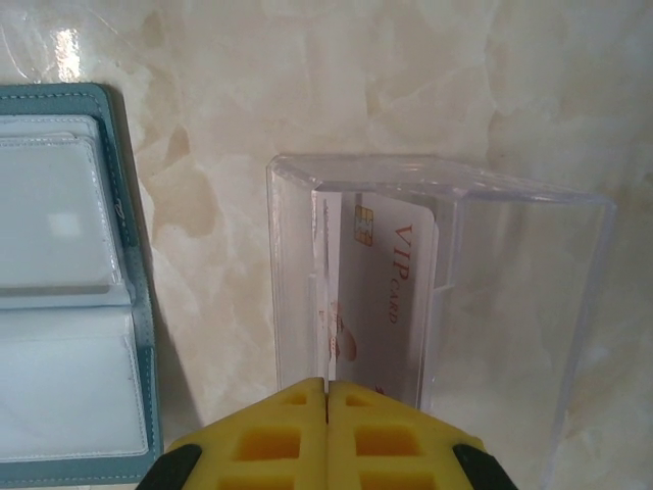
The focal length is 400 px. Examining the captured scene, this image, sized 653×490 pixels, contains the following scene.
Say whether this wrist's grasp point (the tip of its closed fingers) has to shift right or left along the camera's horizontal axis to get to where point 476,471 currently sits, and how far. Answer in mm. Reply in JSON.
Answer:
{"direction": "right", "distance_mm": 21}

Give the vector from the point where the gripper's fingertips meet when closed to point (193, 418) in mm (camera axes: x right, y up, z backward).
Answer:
(-61, -42, -89)

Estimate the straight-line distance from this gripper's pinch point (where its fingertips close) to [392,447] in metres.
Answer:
0.024

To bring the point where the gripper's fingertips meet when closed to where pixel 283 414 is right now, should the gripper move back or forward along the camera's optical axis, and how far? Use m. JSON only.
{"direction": "back", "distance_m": 0.020}

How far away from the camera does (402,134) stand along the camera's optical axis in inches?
5.59

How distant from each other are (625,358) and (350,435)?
16.8 cm

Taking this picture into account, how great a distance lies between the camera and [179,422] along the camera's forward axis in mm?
183

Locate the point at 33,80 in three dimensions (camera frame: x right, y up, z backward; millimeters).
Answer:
(-99, 57, -134)

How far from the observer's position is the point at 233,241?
0.154 m

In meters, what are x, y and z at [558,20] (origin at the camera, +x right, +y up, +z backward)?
(0.076, 0.075, -0.131)

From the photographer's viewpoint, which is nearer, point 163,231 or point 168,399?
point 163,231

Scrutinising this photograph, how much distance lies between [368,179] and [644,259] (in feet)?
0.394

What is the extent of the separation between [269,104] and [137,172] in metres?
0.054

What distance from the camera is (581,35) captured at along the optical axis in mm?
132

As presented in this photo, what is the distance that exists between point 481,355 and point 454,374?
0.014m

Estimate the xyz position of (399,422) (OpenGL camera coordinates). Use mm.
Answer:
(13, -30, -70)

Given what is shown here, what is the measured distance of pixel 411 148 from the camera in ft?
0.472

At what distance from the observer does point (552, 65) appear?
0.443 feet

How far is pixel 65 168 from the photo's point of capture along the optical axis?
0.134m

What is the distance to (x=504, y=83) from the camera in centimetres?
13.7

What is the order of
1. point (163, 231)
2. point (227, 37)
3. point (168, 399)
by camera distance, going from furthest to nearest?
point (168, 399) > point (163, 231) > point (227, 37)

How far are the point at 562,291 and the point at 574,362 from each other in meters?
0.037

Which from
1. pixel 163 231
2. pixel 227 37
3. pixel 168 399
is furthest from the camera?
pixel 168 399

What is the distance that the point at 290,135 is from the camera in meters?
0.142

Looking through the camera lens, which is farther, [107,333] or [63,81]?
[107,333]
